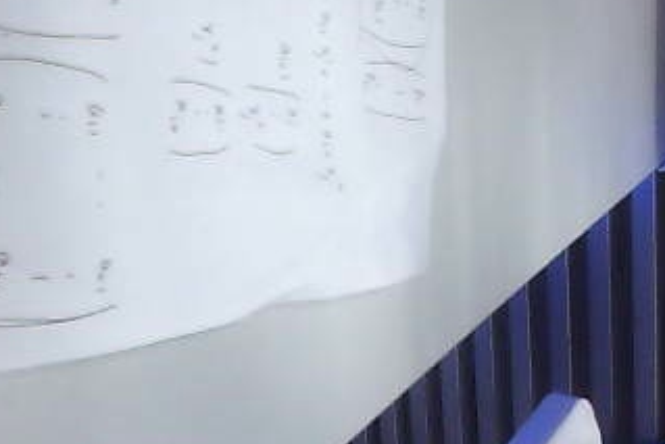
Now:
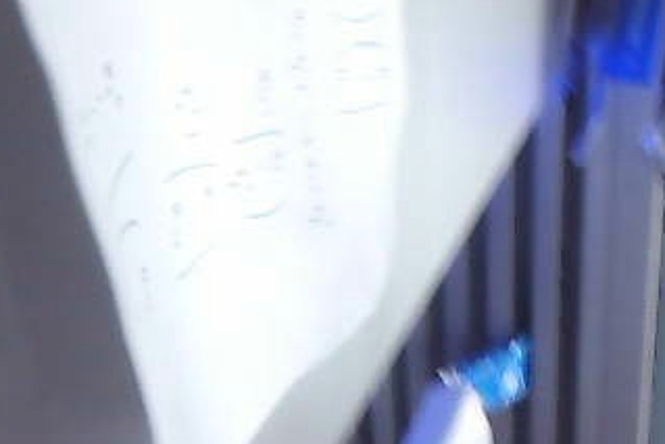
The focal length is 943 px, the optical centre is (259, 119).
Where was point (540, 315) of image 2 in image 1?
out of view
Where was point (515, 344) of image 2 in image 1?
out of view
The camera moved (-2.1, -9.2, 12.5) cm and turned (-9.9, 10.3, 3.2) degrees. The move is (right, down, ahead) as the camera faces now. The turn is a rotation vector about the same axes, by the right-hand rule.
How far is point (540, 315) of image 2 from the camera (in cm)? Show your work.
Same point in image 1: out of view, so can't triangulate
Depth: about 101.8 cm
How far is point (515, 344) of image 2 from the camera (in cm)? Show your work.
Same point in image 1: out of view, so can't triangulate
Depth: about 104.6 cm
